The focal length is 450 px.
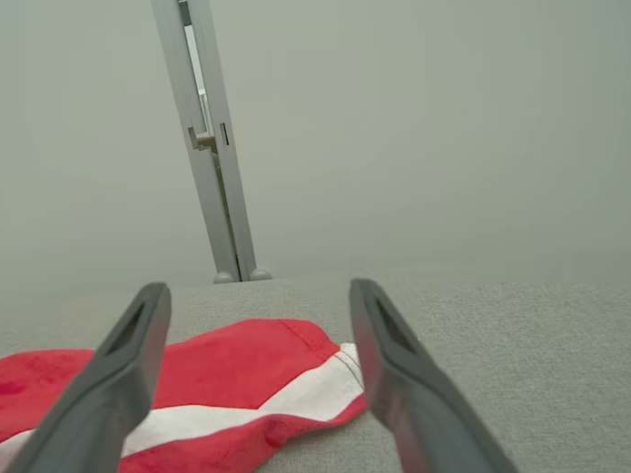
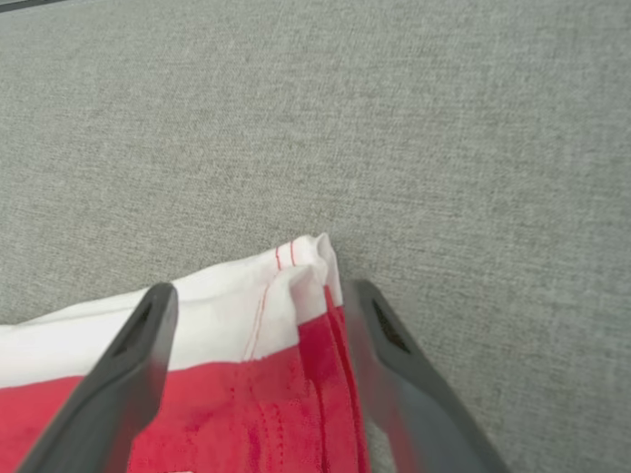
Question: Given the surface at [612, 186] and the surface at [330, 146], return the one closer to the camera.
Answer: The surface at [612, 186].

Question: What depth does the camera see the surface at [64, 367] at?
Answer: Approximately 6.1 inches.

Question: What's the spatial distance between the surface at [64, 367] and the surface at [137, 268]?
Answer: Approximately 1.9 inches.

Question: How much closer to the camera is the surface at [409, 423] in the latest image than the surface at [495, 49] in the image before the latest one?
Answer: 23.4 inches.

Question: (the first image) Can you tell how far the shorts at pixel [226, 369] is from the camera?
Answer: Approximately 12.0 inches.

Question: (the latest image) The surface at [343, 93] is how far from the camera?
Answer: Approximately 6.7 inches.

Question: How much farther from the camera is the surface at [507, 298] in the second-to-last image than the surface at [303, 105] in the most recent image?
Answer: 9.6 inches.

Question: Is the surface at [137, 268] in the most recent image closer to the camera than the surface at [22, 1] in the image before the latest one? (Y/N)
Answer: Y.

